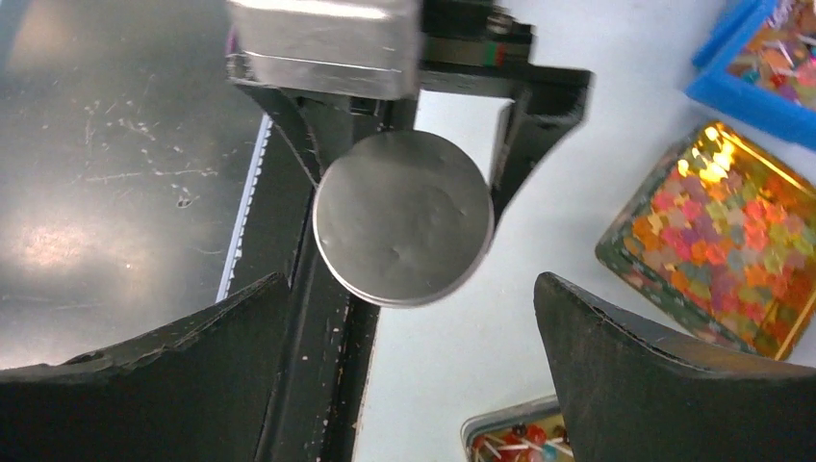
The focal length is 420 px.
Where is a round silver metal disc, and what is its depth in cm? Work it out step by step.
Pixel: (403, 206)
Edge pixels: (324, 257), (482, 178)
Span in pixels = √((482 − 324)² + (257 − 178)²) = 177 px
Actual span ≈ 8.0 cm
Distance = focal length × actual span ÷ span in pixels = 420 × 8.0 ÷ 177 = 19.0 cm
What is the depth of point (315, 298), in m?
0.405
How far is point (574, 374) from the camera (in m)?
0.111
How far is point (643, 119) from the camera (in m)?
0.455
